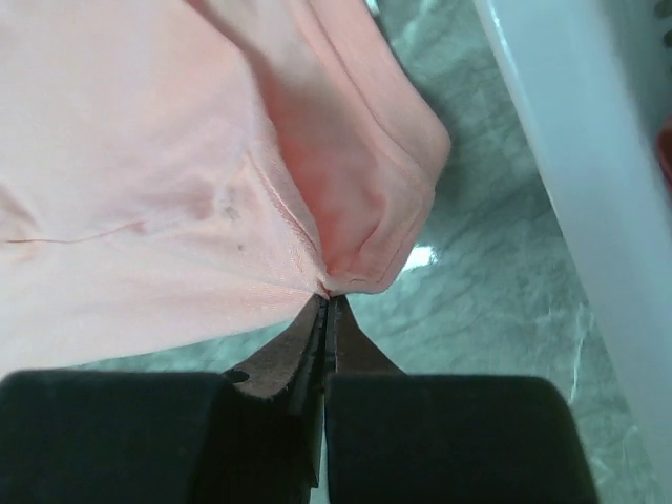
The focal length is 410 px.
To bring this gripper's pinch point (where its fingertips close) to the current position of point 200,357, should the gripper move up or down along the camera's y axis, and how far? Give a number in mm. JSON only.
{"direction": "down", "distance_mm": 49}

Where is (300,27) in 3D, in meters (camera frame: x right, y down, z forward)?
(-0.018, -0.089, 0.165)

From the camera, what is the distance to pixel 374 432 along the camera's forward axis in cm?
3.1

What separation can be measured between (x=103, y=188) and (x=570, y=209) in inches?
8.98

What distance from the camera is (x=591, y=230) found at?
0.481 feet

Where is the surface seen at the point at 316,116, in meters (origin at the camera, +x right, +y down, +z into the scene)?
(-0.012, -0.057, 0.175)

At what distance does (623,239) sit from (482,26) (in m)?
0.090

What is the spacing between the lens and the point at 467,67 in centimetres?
15.4

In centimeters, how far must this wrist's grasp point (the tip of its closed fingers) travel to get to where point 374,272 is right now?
2.3

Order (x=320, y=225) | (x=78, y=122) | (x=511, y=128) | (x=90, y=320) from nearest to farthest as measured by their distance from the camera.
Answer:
1. (x=511, y=128)
2. (x=320, y=225)
3. (x=78, y=122)
4. (x=90, y=320)

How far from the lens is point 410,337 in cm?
20.5

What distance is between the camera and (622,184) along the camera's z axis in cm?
13.4

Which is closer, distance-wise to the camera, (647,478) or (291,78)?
(291,78)

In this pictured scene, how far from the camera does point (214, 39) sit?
6.93 inches

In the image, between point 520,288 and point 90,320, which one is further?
point 90,320

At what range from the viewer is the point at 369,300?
205mm

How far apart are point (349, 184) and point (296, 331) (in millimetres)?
88

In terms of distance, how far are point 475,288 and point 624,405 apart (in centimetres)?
8.5

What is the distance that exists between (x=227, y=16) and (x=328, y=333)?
0.471 ft

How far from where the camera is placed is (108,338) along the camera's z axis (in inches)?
10.49

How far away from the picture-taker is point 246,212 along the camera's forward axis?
0.644 feet

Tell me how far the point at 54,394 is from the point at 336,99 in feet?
0.515

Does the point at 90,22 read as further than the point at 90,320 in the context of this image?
No

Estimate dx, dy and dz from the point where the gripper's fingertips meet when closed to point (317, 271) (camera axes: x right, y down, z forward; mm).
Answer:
(-5, -10, 10)

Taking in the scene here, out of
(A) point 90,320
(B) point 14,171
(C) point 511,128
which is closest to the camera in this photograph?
(C) point 511,128

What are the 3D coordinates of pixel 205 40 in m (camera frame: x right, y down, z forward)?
(-0.060, -0.091, 0.178)

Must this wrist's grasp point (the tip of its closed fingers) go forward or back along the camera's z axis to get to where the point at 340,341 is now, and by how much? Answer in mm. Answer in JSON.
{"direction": "back", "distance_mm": 53}
